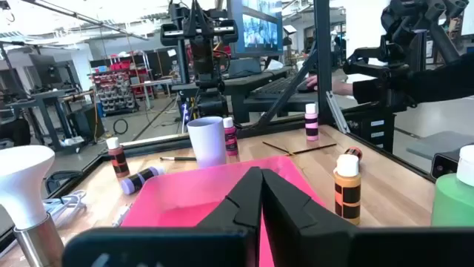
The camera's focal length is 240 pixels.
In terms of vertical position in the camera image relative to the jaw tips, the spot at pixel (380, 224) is further down.
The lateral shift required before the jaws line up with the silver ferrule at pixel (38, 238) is 27cm left.
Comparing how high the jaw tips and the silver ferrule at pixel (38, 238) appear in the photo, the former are higher.
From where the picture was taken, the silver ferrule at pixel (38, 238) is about 30cm away.
